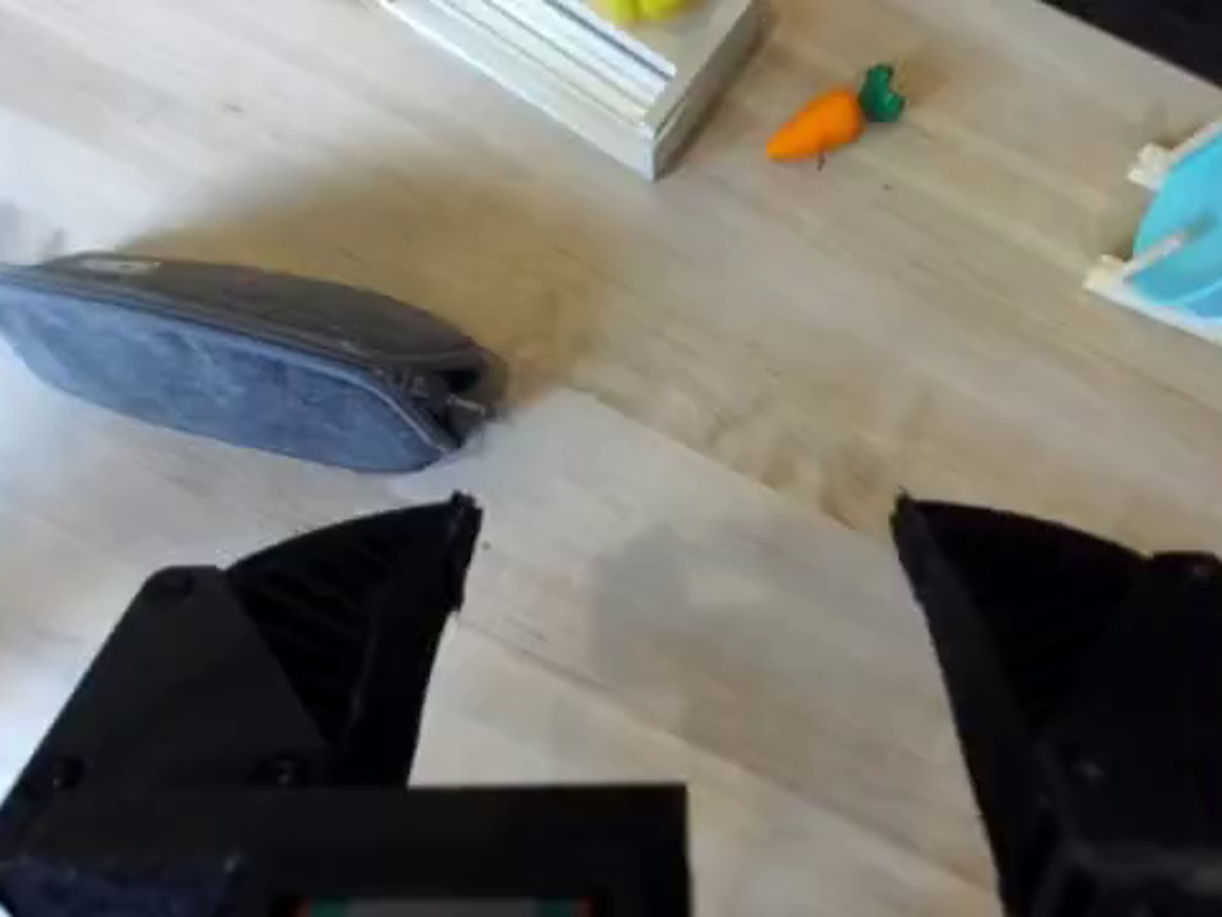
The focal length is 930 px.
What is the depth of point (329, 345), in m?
0.410
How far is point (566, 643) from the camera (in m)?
0.486
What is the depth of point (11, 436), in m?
0.492
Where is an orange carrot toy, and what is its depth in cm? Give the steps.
Position in the image: (843, 110)
Endpoints: (767, 153), (894, 89)
Apparent size = √((894 - 767)² + (153 - 89)²) = 142 px
Real size ≈ 7.5 cm
Distance = focal length · real size / apparent size = 930 · 7.5 / 142 = 49.1 cm
